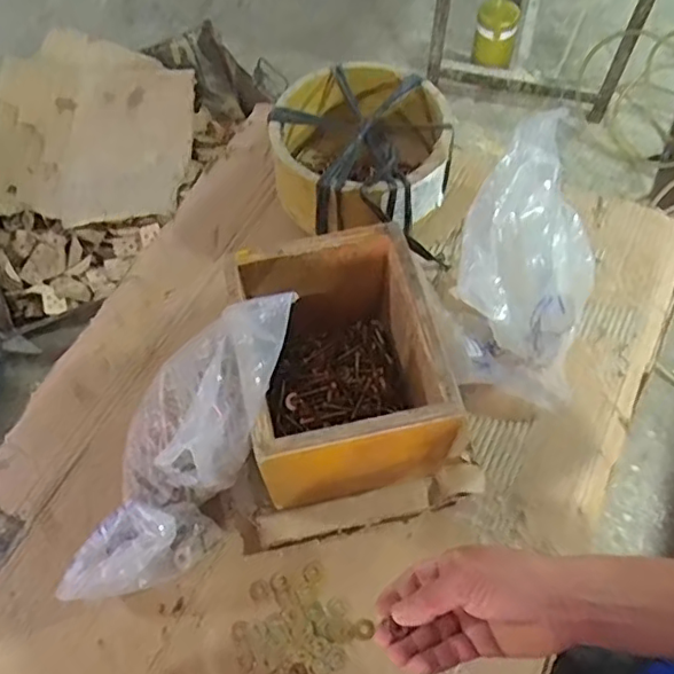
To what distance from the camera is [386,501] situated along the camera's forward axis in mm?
670

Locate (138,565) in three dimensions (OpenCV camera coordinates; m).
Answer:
(-0.171, 0.197, 0.558)

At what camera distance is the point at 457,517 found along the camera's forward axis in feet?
2.162

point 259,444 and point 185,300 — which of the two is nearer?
point 259,444

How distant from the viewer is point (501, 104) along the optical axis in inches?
72.27

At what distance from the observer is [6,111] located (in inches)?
63.42

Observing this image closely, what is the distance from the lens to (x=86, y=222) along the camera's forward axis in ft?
5.077

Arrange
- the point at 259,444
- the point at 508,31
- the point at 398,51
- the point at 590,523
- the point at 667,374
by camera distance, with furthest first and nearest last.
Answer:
the point at 398,51, the point at 508,31, the point at 667,374, the point at 590,523, the point at 259,444

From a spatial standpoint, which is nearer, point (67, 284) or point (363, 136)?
point (363, 136)

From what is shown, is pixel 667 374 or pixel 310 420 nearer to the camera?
pixel 310 420

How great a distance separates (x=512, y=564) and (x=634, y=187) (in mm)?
1551

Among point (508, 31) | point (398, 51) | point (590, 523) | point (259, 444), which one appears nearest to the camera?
point (259, 444)

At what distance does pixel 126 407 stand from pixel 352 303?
26.9 centimetres

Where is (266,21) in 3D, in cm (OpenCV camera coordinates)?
(-22.1, -99.1, 203.9)

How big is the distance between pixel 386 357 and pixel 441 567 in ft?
0.891

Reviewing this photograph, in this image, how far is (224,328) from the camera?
1.895 ft

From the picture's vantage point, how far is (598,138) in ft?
5.819

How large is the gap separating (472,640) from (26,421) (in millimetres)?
514

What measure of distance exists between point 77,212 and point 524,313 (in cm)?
129.6

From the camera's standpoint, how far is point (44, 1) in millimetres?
2077

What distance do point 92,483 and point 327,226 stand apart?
39.1 cm

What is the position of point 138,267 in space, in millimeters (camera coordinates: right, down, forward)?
(-250, -87, 816)

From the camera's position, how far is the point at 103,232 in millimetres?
1567
